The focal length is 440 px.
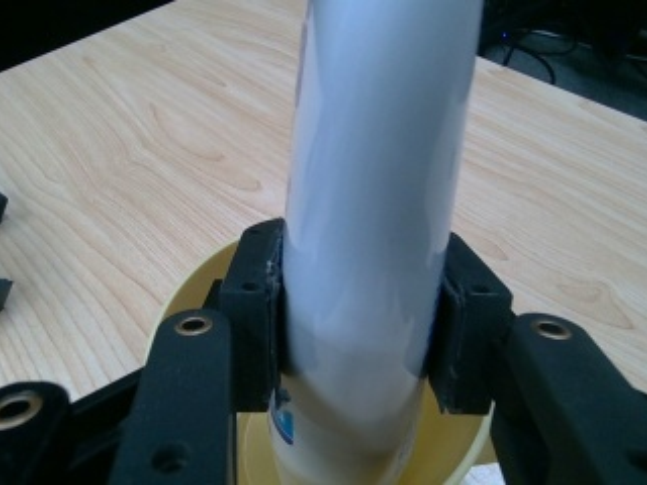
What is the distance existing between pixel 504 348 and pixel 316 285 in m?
0.034

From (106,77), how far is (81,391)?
0.285 metres

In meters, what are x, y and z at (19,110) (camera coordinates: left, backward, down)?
(0.249, -0.350, -0.109)

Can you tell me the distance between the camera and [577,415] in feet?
0.180

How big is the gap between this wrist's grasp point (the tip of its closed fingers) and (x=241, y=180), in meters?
0.196

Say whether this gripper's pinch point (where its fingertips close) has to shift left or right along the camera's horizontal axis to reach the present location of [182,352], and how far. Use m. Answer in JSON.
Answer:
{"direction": "left", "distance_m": 0.026}

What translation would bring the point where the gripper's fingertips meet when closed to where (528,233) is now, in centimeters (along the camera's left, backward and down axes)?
(-11.5, -14.7, -1.2)

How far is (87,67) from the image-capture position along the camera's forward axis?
38.9 centimetres

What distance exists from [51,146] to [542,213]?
0.344 m

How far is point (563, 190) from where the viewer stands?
28.1cm

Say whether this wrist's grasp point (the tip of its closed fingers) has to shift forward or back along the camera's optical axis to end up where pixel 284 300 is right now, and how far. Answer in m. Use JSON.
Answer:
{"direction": "back", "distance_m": 0.032}

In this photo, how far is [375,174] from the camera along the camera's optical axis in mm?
61

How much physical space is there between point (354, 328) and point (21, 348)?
222 millimetres

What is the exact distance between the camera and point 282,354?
84mm

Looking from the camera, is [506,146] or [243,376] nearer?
[243,376]

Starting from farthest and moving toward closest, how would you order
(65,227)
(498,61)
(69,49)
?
(498,61) → (69,49) → (65,227)

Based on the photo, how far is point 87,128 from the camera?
0.334m

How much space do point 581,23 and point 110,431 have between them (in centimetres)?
177.5

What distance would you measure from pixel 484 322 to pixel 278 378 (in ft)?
0.128

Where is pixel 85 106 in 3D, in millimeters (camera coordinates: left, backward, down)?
(195, -353, -112)

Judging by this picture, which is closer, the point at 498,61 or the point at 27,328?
the point at 27,328

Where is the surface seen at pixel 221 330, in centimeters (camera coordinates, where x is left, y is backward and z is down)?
(1.6, -7.0, 1.4)

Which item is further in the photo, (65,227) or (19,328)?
(65,227)

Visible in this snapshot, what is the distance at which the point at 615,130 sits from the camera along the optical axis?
31.7 cm

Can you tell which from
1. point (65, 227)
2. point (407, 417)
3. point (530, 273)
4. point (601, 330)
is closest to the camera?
point (407, 417)

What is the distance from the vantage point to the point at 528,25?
1.582 m

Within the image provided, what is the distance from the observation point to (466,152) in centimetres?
30.7
